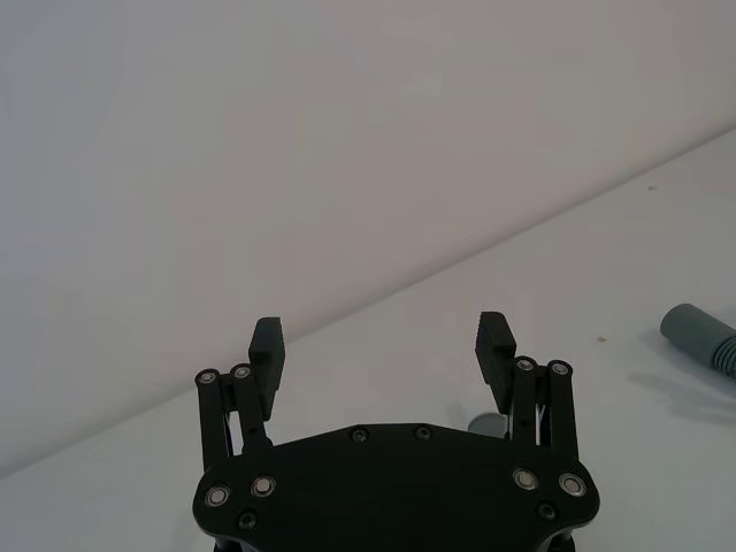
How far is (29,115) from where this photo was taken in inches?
10.48

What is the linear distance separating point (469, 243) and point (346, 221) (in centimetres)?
16.1

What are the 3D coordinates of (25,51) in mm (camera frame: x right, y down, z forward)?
(-191, -127, 252)

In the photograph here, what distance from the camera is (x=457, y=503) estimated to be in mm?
95

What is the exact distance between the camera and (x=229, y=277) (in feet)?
1.210

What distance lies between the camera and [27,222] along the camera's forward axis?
0.292 m

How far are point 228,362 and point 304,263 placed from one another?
11.4 centimetres

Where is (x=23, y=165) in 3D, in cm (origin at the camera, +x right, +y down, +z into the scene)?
(-21.2, -7.0, 27.7)

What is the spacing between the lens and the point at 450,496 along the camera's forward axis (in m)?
0.097

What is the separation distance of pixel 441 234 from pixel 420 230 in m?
0.028

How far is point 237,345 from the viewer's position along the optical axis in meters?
0.404

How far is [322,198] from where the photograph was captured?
38.0 centimetres

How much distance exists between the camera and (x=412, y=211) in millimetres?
437

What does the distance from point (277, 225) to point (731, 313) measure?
0.358 metres

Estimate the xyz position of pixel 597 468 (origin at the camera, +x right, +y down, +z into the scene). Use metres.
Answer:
(0.127, 0.105, 0.246)

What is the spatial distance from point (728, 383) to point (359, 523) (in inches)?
11.82

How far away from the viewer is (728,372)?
0.280 metres
